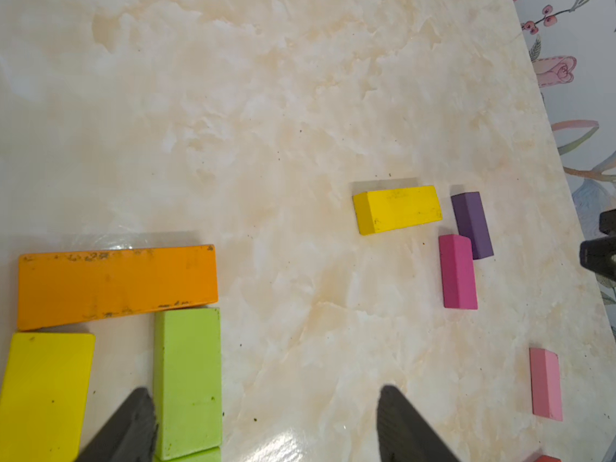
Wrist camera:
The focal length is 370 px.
The lime green bar @ x=187, y=347 width? (Unit: inches) Format: JSON
=> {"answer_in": 1.2}
How far are the magenta block @ x=455, y=247 and the lime green bar @ x=187, y=347 from each other? (Unit: inches) Format: JSON
=> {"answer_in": 9.9}
Can you tell me whether the lime green bar @ x=187, y=347 or the magenta block @ x=455, y=247 is closer to the camera? Format: JSON
=> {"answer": "lime green bar"}
In this picture, how far from the camera is the orange block @ x=82, y=286? (Unit: inches) Format: JSON
=> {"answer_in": 6.2}
